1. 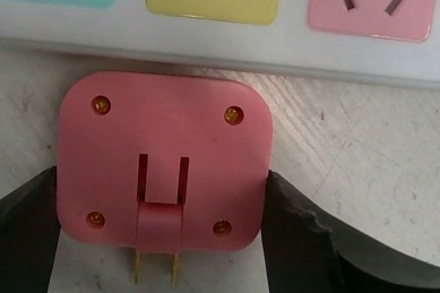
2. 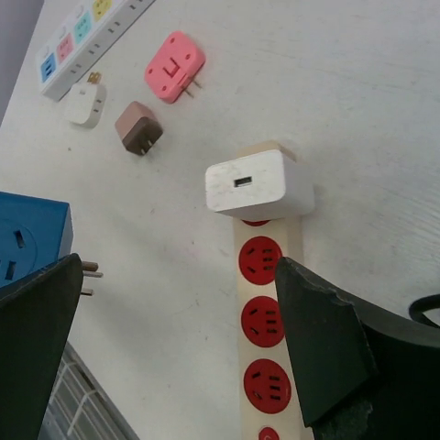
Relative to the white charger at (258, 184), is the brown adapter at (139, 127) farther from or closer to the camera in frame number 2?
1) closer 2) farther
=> 2
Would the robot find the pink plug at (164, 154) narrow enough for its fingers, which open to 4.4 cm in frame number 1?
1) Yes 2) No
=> 2
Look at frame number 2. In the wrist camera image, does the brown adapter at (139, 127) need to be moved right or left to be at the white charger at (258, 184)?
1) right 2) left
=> 1
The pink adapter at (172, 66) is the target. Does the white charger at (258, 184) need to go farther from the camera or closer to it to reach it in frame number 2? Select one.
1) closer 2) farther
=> 2
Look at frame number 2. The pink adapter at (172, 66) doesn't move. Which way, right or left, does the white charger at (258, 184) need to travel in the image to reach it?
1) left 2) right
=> 1
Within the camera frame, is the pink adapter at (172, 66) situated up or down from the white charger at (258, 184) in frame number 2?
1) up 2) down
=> 1
